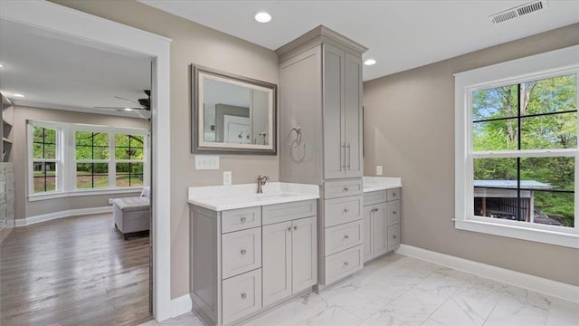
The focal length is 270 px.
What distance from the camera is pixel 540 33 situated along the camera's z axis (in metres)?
2.52

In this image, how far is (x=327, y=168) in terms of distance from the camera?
2486 millimetres

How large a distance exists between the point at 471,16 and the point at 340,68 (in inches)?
44.8

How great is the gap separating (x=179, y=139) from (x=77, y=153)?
5.87 m

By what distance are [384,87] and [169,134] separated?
2.88m

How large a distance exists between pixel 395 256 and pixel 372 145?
152 cm

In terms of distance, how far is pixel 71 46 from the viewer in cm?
282

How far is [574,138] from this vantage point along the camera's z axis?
2.41 m

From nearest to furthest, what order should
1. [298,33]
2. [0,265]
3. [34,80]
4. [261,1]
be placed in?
1. [261,1]
2. [298,33]
3. [0,265]
4. [34,80]

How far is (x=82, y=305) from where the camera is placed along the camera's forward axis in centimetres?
228

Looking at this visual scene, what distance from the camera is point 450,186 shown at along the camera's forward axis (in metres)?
3.10

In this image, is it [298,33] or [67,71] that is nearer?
[298,33]

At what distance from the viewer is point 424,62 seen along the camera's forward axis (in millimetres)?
3236

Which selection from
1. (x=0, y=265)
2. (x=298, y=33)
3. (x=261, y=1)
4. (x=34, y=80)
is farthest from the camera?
(x=34, y=80)

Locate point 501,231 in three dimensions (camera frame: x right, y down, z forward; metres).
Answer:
(2.17, 0.70, 2.73)

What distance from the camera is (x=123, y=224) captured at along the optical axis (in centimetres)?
421

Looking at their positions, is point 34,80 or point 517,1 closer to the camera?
point 517,1

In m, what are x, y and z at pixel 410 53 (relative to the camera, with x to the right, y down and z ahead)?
(1.35, -1.22, 2.98)

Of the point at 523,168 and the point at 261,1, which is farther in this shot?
the point at 523,168

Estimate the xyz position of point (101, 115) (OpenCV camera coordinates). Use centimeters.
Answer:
(-455, -115, 647)

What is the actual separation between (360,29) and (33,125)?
6.68 metres

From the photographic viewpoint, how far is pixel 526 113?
2682mm

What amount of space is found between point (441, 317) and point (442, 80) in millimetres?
2514
